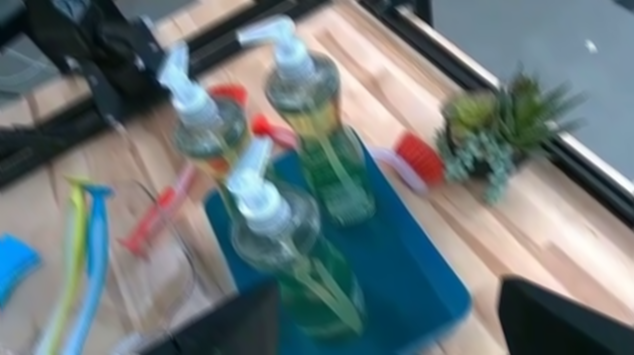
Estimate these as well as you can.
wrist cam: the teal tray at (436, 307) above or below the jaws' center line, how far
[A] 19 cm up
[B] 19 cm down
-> B
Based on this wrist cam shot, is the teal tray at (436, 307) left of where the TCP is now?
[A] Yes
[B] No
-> B
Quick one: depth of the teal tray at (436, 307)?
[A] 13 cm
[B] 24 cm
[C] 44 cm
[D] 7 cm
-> C
